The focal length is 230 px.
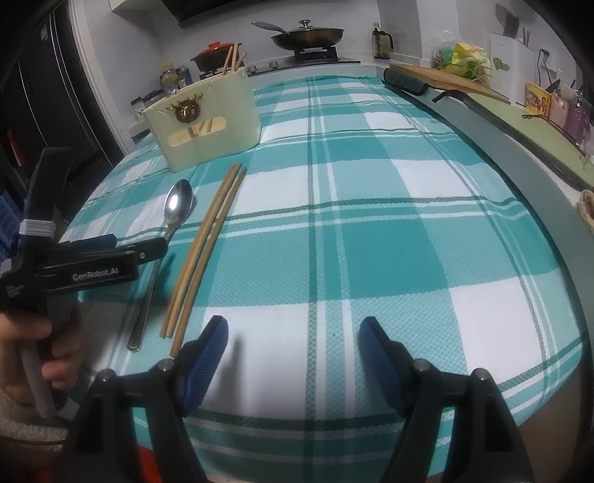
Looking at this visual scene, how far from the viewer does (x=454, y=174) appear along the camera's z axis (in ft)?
0.674

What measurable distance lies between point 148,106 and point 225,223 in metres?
1.019

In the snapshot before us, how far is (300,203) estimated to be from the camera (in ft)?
0.707

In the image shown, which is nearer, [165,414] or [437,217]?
[165,414]

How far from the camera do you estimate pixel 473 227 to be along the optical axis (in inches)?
6.20

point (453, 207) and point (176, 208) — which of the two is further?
point (176, 208)

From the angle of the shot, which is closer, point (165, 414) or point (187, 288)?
point (165, 414)

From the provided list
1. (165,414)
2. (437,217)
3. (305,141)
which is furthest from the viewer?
(305,141)

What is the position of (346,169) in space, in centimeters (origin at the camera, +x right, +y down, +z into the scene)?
(6.0, -9.8, 23.7)

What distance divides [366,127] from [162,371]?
38.0 centimetres

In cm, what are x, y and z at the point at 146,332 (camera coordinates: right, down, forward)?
(-12.2, 6.3, 15.5)

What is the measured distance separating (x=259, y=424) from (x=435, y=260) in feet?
0.536

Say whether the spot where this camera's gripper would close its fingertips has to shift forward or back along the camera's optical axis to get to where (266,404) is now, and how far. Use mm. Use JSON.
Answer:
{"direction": "back", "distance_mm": 18}

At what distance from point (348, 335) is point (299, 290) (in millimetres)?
47

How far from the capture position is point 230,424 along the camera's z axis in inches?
4.14

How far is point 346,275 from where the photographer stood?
0.518ft

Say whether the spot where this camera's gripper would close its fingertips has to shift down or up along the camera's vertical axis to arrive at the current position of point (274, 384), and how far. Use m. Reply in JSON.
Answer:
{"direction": "down", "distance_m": 0.038}

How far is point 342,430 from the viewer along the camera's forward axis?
0.311ft

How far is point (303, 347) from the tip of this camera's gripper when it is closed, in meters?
0.019

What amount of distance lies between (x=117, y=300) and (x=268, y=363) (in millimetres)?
178

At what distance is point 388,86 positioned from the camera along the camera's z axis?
0.491 metres

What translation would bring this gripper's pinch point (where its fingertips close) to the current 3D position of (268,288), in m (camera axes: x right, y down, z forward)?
(-0.019, -0.014, 0.034)

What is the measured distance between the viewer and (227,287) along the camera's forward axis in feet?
0.558

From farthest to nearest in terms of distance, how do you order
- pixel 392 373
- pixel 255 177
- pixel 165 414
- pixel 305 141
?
1. pixel 305 141
2. pixel 255 177
3. pixel 392 373
4. pixel 165 414

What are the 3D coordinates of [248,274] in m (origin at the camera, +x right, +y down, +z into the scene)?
(-0.034, 0.013, 0.175)

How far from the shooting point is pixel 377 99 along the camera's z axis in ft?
1.336

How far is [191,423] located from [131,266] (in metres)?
0.111
